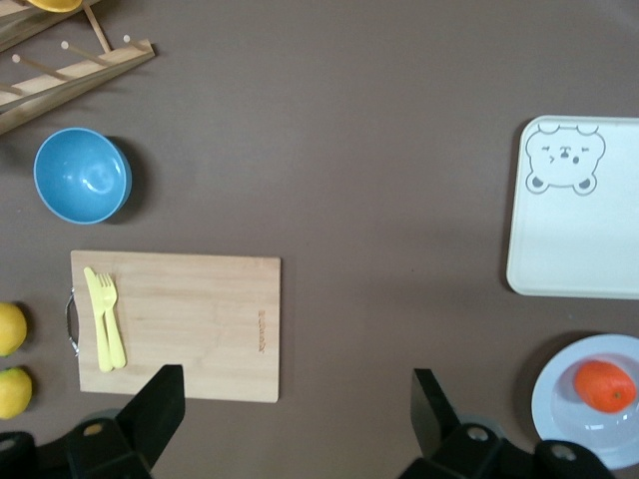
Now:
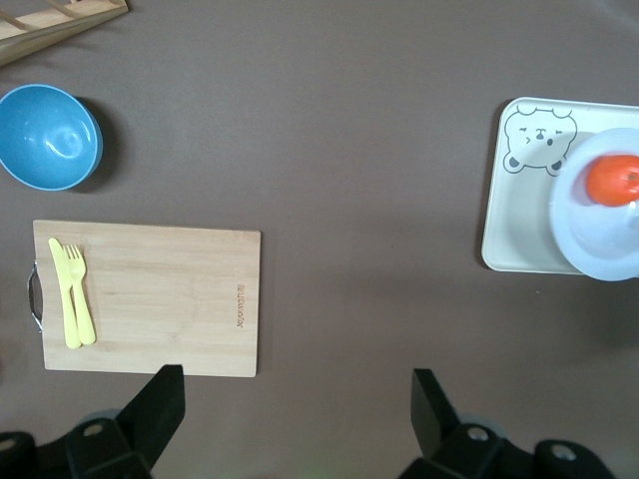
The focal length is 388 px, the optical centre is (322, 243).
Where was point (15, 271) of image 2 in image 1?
[55, 298]
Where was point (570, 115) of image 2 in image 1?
[597, 131]
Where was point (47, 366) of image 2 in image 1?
[82, 388]
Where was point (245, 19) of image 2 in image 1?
[261, 56]
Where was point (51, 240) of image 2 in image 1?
[86, 269]
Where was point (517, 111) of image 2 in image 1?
[539, 130]
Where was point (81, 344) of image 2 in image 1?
[113, 368]
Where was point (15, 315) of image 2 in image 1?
[55, 339]
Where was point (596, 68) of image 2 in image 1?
[623, 82]
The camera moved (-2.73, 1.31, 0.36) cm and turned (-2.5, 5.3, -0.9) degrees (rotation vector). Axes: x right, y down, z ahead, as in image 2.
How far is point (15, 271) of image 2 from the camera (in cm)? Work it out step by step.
In image 1: (55, 298)
Lens distortion: small
Without the rotation = (55, 298) rotated by (2.5, -5.3, 0.9) degrees = (-1, 279)
Shift in x = -1 - 15 = -16 px
Pixels from centre = -1 - 322 = -323 px
Depth = (focal length * move right - pixels from centre * move ahead) / shift = (388 * (-2.73) - (-323) * 0.36) / (-16) = (-1059.24 - (-116.28)) / (-16) = -942.96 / (-16) = 58.9 cm
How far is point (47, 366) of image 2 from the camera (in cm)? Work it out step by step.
In image 1: (82, 388)
Lens distortion: small
Without the rotation = (82, 388) rotated by (2.5, -5.3, 0.9) degrees = (31, 373)
Shift in x = 31 - 47 = -16 px
Pixels from centre = 31 - 322 = -291 px
Depth = (focal length * move right - pixels from centre * move ahead) / shift = (388 * (-2.73) - (-291) * 0.36) / (-16) = (-1059.24 - (-104.76)) / (-16) = -954.48 / (-16) = 59.7 cm
